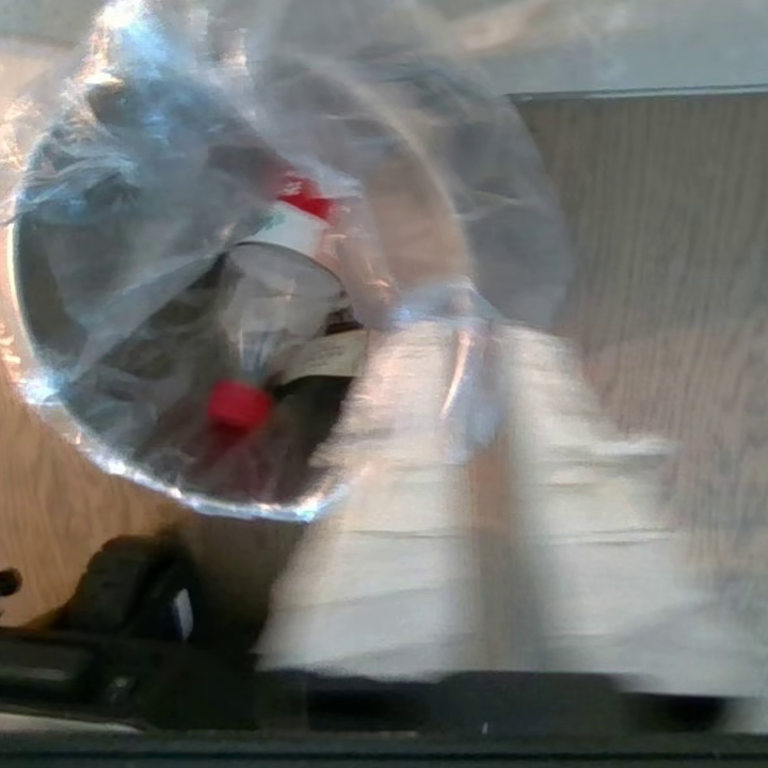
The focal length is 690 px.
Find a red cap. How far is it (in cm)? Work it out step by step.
Location: (239, 401)
Opposite edges: (211, 397), (267, 413)
Apparent span = √((267 - 211)² + (413 - 397)²) = 58 px
Actual span ≈ 3.1 cm
Depth = focal length · actual span / apparent span = 690 · 3.1 / 58 = 36.9 cm
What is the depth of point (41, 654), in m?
0.515
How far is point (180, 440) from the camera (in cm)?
33.8
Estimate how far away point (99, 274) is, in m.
0.321
